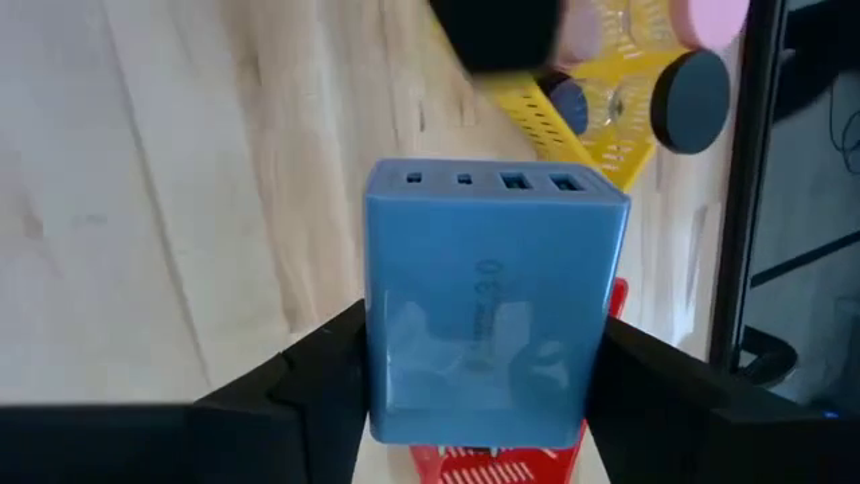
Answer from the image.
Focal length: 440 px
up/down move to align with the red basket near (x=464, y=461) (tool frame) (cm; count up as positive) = -17.9
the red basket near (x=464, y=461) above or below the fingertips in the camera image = below
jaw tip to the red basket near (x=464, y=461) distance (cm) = 21.8
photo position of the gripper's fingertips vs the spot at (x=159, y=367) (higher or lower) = higher
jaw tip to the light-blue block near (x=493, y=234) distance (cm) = 4.0
